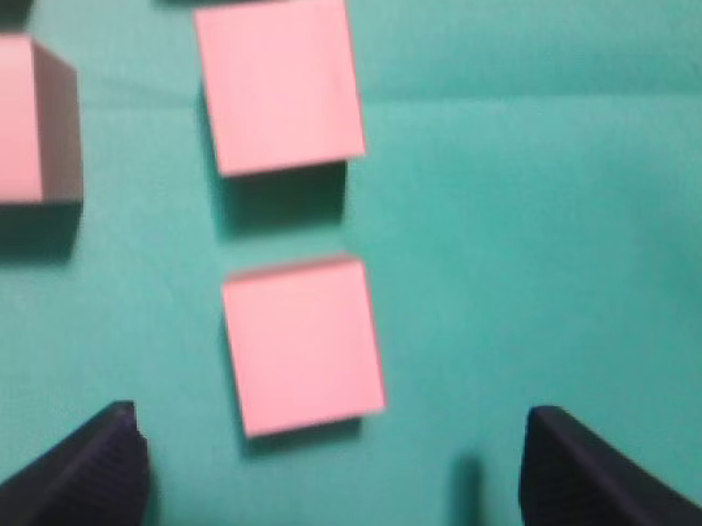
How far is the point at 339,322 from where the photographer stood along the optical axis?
0.430 ft

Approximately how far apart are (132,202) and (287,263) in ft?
0.131

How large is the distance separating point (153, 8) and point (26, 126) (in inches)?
1.86

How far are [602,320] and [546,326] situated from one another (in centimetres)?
1.5

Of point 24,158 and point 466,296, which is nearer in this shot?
point 24,158

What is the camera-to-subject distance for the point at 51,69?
13.1cm

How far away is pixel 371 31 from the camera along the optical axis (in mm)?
157

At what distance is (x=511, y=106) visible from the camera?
164 mm

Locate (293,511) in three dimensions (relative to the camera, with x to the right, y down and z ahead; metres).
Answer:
(-0.015, 0.063, 0.164)

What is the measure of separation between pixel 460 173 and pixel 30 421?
12.2 centimetres

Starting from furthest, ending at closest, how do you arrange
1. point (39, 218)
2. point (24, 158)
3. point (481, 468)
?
1. point (481, 468)
2. point (39, 218)
3. point (24, 158)

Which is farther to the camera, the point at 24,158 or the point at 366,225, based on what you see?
the point at 366,225

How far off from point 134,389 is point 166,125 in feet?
0.212

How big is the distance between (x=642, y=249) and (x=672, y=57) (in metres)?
0.050

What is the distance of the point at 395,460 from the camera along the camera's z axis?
0.547 ft

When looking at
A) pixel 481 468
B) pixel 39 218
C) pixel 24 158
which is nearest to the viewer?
pixel 24 158

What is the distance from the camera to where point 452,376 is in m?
0.167

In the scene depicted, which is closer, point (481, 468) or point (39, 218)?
point (39, 218)

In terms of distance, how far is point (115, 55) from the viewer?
0.150m

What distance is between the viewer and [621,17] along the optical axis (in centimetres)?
16.6

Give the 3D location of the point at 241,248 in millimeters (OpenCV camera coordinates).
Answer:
(-27, -4, 157)

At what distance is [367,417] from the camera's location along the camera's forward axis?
16.5 centimetres

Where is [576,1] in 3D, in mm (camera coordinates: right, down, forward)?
(57, -66, 164)
